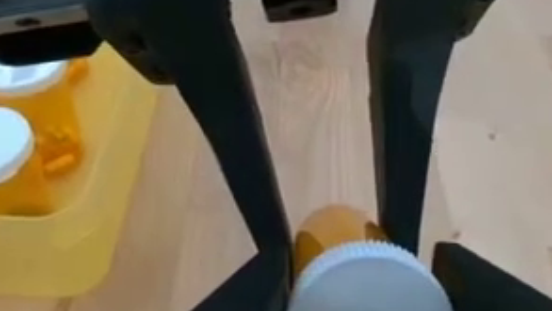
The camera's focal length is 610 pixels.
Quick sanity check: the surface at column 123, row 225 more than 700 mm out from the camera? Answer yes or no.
No.
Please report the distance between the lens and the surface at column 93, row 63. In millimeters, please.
About 415 mm.
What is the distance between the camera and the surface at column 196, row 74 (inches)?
About 5.5 in.
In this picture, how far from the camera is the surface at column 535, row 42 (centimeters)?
About 43.7 cm.
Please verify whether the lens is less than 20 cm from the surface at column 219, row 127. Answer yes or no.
Yes.
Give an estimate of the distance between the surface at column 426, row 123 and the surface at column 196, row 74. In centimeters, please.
About 5.3 cm.
